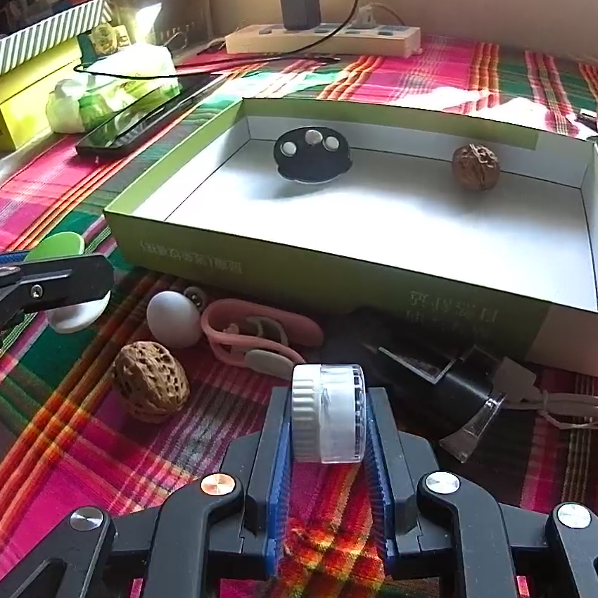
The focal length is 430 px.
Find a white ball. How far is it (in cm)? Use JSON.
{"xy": [174, 318], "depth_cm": 16.7}
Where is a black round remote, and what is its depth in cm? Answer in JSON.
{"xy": [313, 155], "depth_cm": 25.0}
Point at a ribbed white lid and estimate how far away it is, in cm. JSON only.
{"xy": [327, 415], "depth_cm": 10.3}
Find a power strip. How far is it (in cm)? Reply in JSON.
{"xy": [323, 40], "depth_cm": 46.4}
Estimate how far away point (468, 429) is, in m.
0.125
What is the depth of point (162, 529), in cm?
6.5
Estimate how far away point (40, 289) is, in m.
0.126
